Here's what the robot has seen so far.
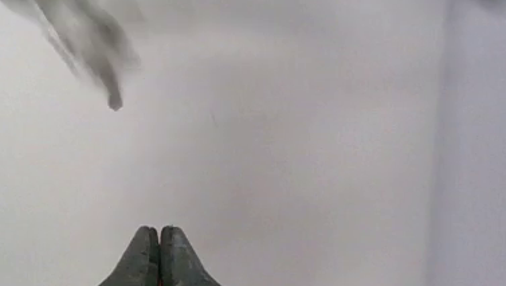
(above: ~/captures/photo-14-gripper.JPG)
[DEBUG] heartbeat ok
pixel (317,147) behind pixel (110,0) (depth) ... 18.1 centimeters
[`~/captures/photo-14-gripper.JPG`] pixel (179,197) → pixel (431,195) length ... 40.6 centimeters
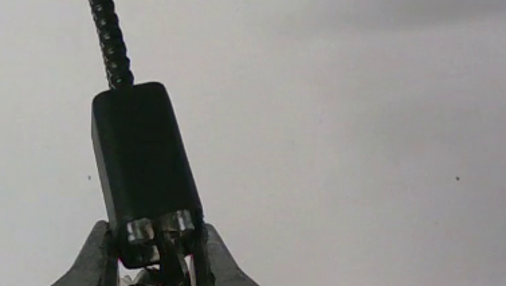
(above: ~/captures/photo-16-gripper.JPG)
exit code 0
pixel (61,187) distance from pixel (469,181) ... 24.5 centimeters
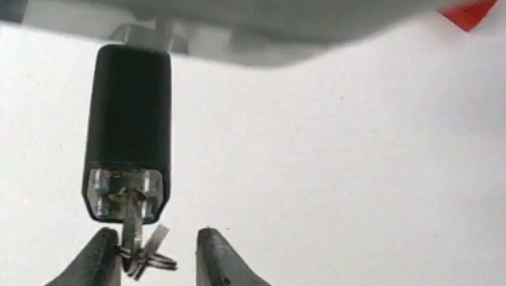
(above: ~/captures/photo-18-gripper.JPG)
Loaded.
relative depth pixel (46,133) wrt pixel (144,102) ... 19.7 centimeters
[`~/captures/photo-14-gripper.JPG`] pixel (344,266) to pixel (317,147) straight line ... 13.2 centimeters
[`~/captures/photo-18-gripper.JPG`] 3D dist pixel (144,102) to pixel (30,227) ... 22.1 centimeters
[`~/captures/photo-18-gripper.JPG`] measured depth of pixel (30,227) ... 31.2 centimeters
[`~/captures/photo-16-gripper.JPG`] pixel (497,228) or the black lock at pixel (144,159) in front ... the black lock at pixel (144,159)
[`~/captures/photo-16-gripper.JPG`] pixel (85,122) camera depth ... 29.4 centimeters
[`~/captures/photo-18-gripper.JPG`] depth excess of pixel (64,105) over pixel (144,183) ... 20.7 centimeters
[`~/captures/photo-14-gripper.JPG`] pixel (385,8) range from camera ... 57.4 centimeters
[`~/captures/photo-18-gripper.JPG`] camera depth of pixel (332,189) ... 33.8 centimeters
